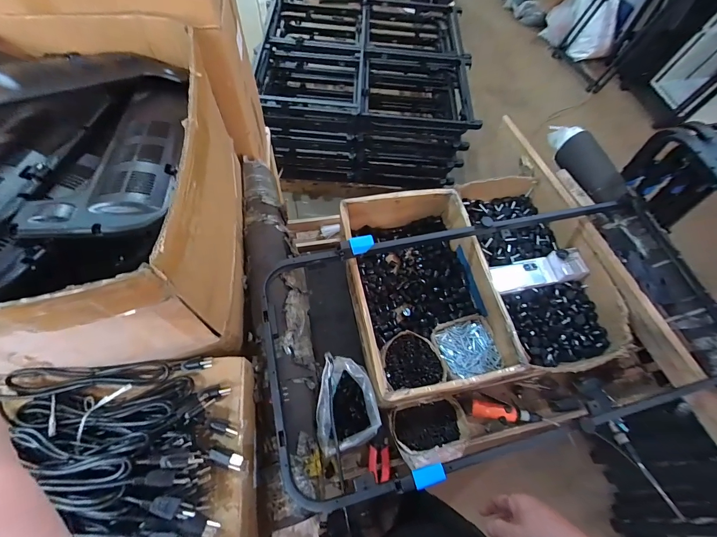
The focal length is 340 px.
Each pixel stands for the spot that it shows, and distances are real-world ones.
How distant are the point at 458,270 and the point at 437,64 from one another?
5.138 ft

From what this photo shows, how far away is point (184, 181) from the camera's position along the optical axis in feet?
1.57

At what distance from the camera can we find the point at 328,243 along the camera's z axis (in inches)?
40.22

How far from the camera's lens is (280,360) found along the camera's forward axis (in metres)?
0.69

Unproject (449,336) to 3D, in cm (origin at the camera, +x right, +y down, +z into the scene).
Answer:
(24.1, 18.1, 87.9)

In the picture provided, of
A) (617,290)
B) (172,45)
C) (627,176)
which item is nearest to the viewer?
(172,45)

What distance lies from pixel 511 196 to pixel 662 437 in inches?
34.03

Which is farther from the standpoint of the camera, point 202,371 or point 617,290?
point 617,290

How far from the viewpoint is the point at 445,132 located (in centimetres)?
166.9

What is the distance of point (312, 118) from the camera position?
1551mm

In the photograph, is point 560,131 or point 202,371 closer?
point 202,371

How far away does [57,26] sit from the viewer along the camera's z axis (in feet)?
2.08

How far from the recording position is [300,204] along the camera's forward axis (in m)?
2.01

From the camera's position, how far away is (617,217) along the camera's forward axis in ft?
3.27

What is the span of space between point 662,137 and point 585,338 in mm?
764

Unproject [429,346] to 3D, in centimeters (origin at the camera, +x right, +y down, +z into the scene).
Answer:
(18.2, 19.9, 85.3)

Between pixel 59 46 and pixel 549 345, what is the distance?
1.29 m

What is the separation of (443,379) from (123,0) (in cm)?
98.8

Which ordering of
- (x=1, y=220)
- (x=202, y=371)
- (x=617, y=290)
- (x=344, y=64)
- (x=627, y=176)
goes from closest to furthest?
(x=1, y=220) → (x=202, y=371) → (x=617, y=290) → (x=627, y=176) → (x=344, y=64)

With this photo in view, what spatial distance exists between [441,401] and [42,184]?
2.830 feet

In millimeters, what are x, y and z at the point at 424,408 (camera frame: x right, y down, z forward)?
(168, 351, 833)

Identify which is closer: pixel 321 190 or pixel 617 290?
pixel 617 290

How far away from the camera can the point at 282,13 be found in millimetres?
2055
